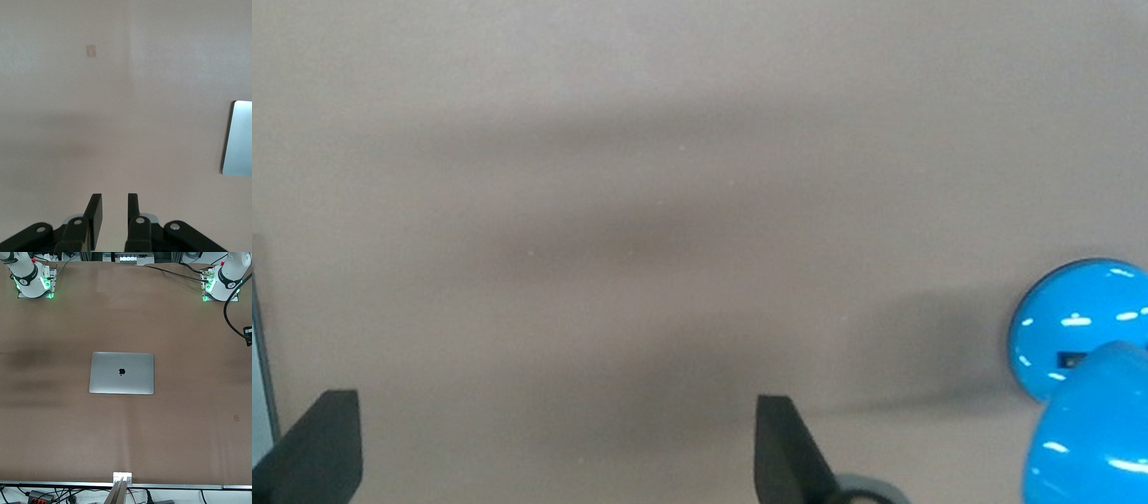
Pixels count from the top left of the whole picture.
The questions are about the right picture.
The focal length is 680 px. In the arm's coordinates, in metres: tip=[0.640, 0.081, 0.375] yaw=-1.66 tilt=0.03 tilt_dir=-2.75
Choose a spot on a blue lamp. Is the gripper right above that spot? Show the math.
Blue lamp: pixel (1091, 397)
Going straight down, the gripper lands at: (586, 174)
Offset right in the picture ≈ 0.265 m
Offset up in the picture ≈ -0.090 m
Picture right, in the arm's axes = (cos(yaw), sin(yaw)) = (cos(-1.66), sin(-1.66)) = (-0.089, -0.996)
Picture up, in the arm's axes = (-sin(yaw), cos(yaw)) = (0.996, -0.089)
Move = offset right * picture right + offset up * picture up = 0.265 * (-0.089, -0.996) + (-0.090) * (0.996, -0.089) = (-0.113, -0.256) m
Target = tip + move = (0.640, 0.081) + (-0.113, -0.256) = (0.527, -0.175) m
Distance to move = sqrt((-0.113)^2 + (-0.256)^2) = 0.280 m
Lined up (within 0.02 m)? 0.280 >= 0.02, so no
